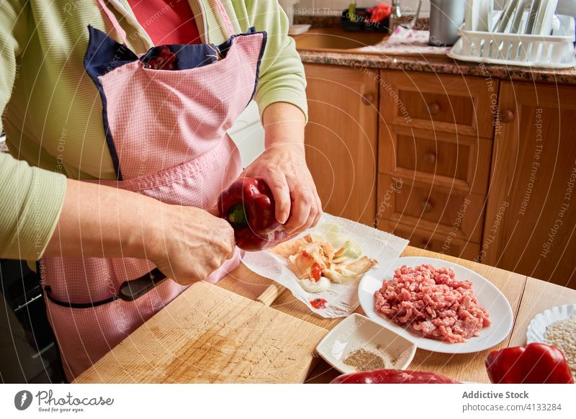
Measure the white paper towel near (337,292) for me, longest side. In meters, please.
0.250 m
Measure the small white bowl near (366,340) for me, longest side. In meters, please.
0.127 m
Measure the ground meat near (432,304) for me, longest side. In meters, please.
0.158 m
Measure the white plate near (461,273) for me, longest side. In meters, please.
0.222 m
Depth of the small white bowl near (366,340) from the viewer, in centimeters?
97.2 cm
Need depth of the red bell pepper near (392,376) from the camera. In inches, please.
31.7 in
